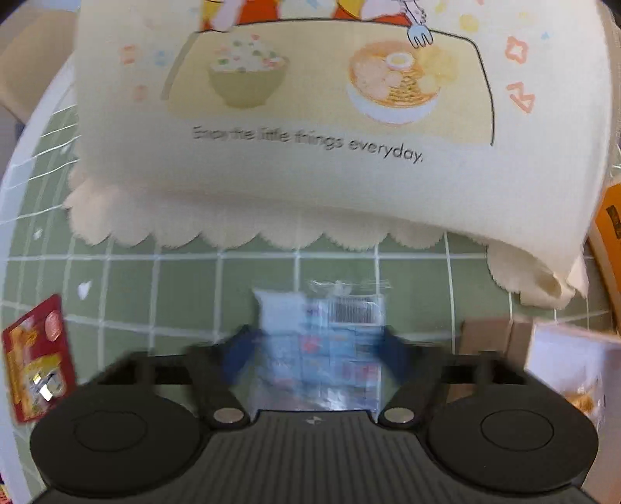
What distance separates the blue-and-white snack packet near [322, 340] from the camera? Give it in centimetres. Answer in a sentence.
Relative to the camera, the blue-and-white snack packet near [322, 340] sits at a depth of 15 cm.

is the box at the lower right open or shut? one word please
open

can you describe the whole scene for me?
a dark gripper reaches in over a green surface with a white grid pattern, with a blue and white packet between its fingers. a cream item with scalloped edging and cartoon food prints lies across the top. there's a small red packet on the left and an open box on the right.

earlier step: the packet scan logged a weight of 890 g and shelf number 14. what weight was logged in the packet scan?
the logged weight was 890 g.

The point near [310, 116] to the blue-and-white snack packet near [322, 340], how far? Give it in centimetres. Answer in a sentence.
The estimated distance from the blue-and-white snack packet near [322, 340] to the point near [310, 116] is 11 cm.

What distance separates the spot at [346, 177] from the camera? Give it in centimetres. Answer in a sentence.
The range from the camera to the spot at [346, 177] is 14 cm.

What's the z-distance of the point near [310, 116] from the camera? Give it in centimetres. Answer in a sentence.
In camera coordinates, the point near [310, 116] has a depth of 12 cm.

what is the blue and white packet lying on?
a green checked surface

